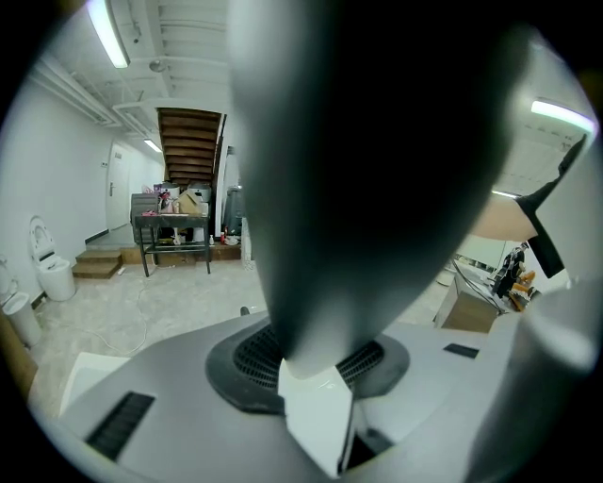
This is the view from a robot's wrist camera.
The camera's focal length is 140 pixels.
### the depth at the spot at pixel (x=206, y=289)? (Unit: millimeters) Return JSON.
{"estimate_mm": 1550}

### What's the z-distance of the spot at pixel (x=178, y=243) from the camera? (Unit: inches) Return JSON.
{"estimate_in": 70.1}

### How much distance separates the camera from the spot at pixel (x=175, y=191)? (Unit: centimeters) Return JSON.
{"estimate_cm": 225.6}

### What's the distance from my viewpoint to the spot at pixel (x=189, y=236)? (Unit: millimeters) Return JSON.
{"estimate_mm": 2213}

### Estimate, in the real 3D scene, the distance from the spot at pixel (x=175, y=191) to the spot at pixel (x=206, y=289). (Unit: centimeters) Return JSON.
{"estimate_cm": 225.2}

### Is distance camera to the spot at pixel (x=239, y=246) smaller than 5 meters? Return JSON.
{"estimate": true}

